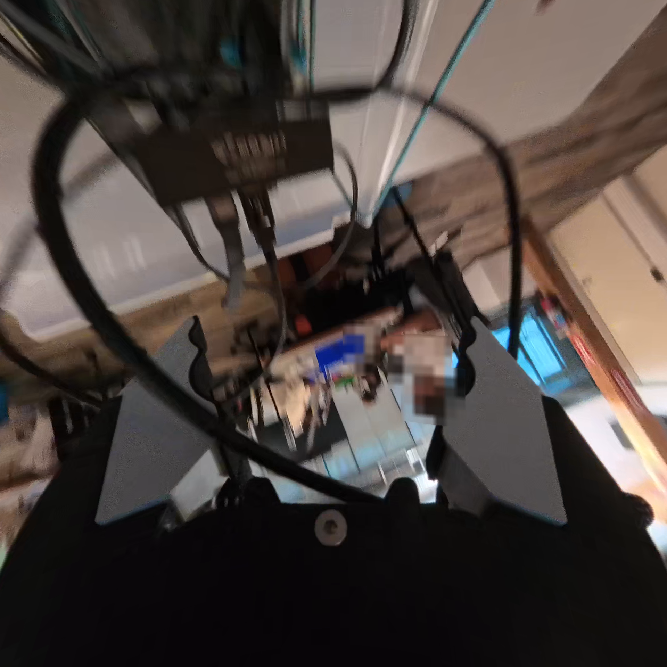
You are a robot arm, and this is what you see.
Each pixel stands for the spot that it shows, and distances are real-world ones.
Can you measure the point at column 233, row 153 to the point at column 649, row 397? About 551.4cm apart.
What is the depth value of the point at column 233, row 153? The camera is 14.4cm from the point at column 233, row 153.
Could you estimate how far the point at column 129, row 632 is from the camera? Somewhere near 3.9cm.
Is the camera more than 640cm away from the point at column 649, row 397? No
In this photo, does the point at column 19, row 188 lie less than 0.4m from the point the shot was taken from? Yes
